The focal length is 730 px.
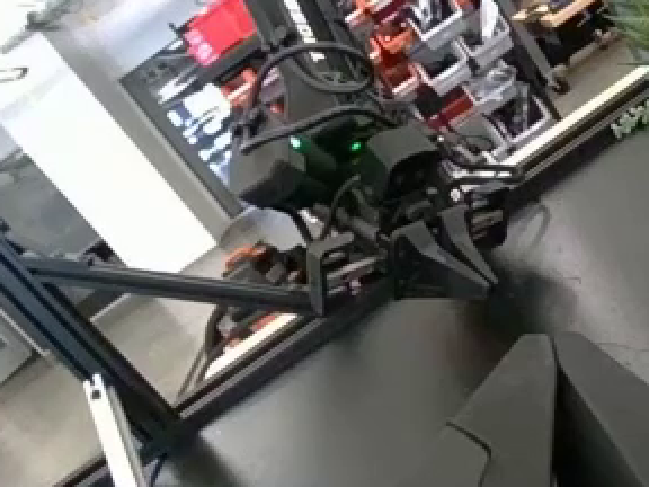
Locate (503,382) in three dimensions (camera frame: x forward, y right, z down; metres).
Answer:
(0.084, 0.021, 0.016)

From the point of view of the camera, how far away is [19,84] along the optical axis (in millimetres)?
5532

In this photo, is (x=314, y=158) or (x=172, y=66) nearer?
(x=314, y=158)

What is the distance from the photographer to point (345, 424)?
0.557 metres

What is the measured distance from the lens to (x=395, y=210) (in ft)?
1.814

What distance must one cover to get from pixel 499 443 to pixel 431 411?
0.431 meters

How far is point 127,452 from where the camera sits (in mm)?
712

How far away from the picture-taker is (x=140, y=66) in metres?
5.501

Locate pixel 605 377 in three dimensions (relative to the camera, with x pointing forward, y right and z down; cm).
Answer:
(8.3, 3.3, 1.6)

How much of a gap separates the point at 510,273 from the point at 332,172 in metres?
0.167

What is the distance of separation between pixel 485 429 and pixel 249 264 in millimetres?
2796

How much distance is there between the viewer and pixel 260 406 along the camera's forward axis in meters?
0.707

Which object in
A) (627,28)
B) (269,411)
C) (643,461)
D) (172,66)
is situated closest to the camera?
(643,461)

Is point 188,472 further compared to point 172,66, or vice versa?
point 172,66

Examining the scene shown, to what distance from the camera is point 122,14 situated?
5.443 meters

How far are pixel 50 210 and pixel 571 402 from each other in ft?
19.714

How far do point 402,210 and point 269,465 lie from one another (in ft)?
0.737

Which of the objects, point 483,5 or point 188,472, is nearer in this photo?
point 188,472

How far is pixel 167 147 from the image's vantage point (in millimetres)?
5632

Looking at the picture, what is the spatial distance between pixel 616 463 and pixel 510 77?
6.985 ft

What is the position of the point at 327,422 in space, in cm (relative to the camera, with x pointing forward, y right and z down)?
(57.9, 0.5, 13.9)

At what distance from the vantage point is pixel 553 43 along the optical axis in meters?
2.095

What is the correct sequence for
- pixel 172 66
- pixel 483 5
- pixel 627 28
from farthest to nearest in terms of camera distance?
pixel 172 66
pixel 483 5
pixel 627 28
